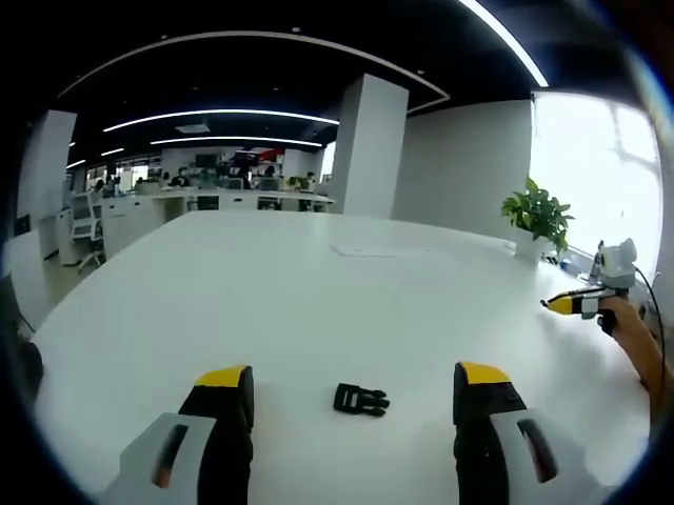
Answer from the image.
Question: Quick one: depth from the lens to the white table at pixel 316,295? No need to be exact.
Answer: Around 24 cm.

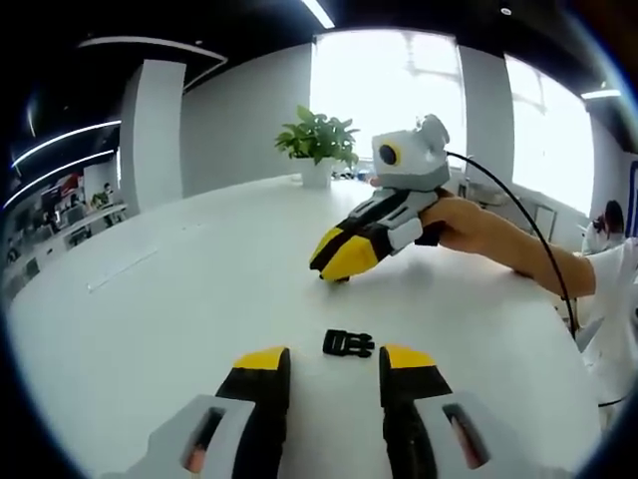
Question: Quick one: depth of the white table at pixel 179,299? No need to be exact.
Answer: Around 17 cm.

